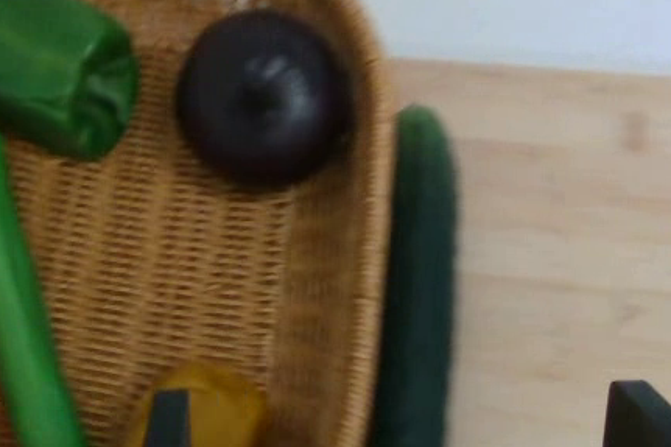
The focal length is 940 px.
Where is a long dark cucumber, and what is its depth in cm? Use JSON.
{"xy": [416, 354], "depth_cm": 40.7}
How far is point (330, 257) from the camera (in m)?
0.441
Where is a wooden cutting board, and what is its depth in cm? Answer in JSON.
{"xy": [600, 237], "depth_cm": 45.4}
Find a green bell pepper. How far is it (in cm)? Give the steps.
Position in the image: (45, 64)
Edges: (9, 130), (85, 3)
Apparent size = sqrt((85 - 9)**2 + (130 - 3)**2) = 148 px
Actual size ~ 7.2 cm
Distance = focal length * actual size / apparent size = 940 * 7.2 / 148 = 45.7 cm
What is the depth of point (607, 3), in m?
0.513
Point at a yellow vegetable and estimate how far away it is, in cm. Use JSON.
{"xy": [226, 401], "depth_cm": 38.8}
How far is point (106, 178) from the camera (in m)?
0.481
